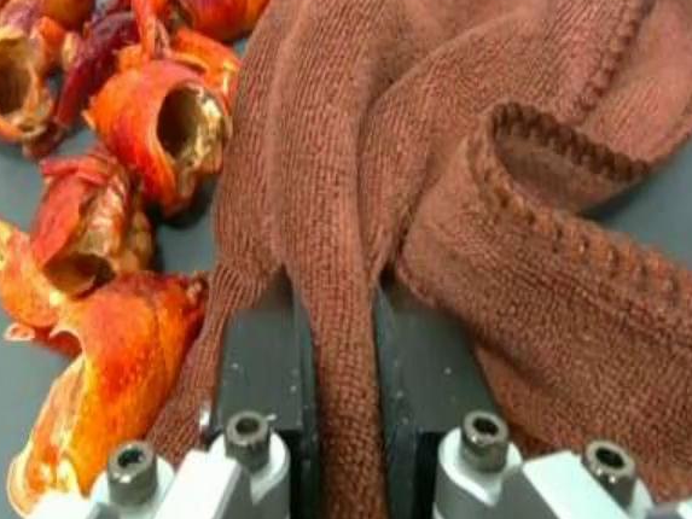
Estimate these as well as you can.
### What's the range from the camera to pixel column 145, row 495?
roughly 3.2 inches

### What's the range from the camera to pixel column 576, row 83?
roughly 6.3 inches

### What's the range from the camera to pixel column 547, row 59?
roughly 6.3 inches

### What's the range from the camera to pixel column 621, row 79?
roughly 6.6 inches

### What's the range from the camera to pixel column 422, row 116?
roughly 5.6 inches

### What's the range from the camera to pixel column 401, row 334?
roughly 4.2 inches

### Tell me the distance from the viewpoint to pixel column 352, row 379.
roughly 4.2 inches

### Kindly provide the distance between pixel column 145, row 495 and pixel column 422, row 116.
roughly 3.6 inches

